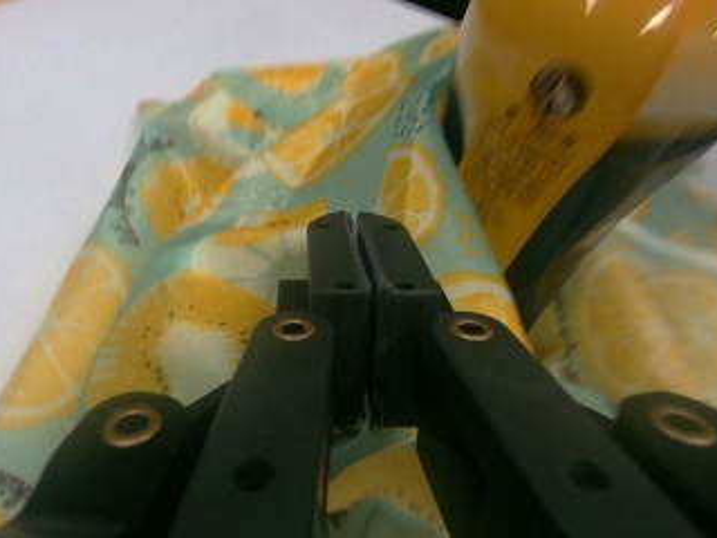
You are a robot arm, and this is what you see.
**Question:** In this image, is the bottle at (563, 124) over 5 in away from the camera?
(A) No (B) Yes
**Answer:** (A)

**Question:** Quick one: depth of point (482, 227)?
(A) 3 in (B) 4 in (C) 1 in
**Answer:** (B)

**Question:** What is the distance between the camera and point (433, 362)?
(A) 3 in (B) 13 in (C) 6 in
**Answer:** (A)

**Question:** Looking at this photo, what's the depth of point (384, 249)?
(A) 8 in (B) 17 in (C) 4 in
**Answer:** (C)

